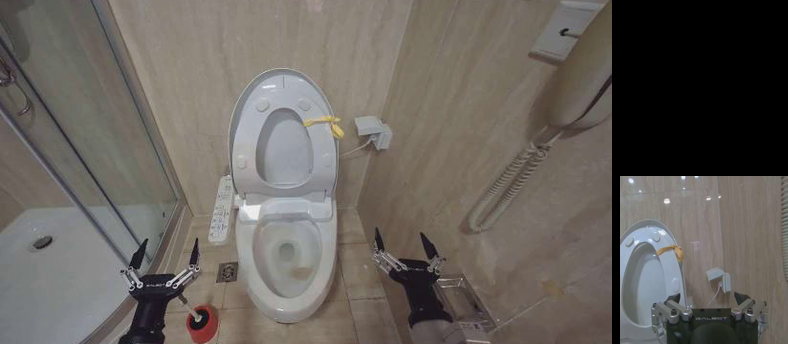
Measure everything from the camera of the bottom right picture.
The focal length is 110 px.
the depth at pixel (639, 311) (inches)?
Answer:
22.4 inches
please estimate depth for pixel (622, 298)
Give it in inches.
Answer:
20.0 inches
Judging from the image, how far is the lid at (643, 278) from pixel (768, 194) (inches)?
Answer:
24.7 inches
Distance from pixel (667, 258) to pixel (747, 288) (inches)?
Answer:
16.3 inches
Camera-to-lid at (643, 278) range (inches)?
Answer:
23.4 inches
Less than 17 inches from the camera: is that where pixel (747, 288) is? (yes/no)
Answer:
No
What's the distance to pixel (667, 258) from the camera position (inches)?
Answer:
21.1 inches
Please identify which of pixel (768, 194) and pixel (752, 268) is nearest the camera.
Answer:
Pixel (768, 194)
